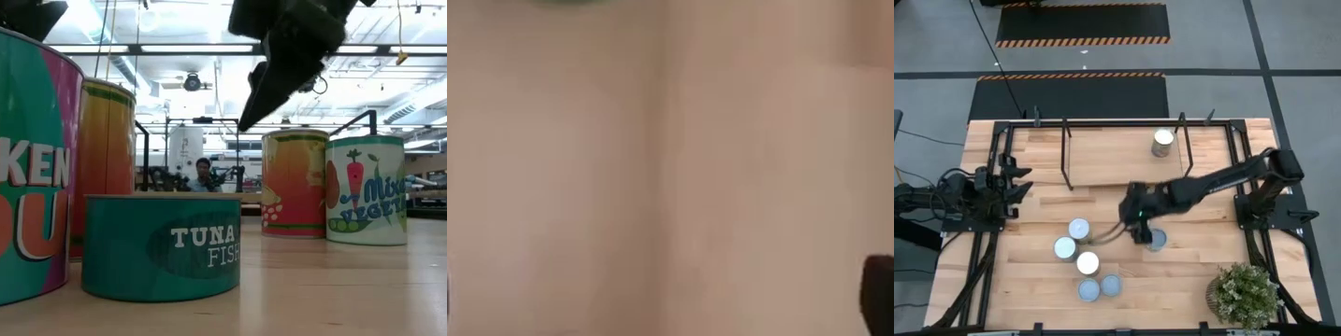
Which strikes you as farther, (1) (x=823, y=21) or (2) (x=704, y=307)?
(1) (x=823, y=21)

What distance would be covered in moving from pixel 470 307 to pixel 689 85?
0.113 metres

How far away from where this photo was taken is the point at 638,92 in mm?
232

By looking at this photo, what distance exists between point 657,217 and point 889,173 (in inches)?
3.61

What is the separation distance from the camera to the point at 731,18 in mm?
246

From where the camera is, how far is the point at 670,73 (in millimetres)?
236

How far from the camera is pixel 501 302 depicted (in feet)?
0.676

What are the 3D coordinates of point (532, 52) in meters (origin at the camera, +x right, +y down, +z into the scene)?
(-0.052, -0.043, 0.227)

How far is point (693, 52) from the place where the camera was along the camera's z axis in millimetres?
240

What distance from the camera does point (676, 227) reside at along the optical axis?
0.734ft

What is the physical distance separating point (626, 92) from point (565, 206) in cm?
4.8

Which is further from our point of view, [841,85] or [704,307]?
[841,85]

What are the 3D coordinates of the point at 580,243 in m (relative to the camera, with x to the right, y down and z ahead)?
(-0.032, 0.026, 0.216)

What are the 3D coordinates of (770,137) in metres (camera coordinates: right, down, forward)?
(0.037, -0.011, 0.238)

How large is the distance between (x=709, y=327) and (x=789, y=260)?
39 mm

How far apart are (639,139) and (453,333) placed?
94mm

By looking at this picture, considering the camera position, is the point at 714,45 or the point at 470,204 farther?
the point at 714,45

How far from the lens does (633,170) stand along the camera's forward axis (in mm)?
225

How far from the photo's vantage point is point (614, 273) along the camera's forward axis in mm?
216

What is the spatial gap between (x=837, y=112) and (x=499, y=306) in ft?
0.476

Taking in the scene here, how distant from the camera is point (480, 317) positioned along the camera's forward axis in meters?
0.204
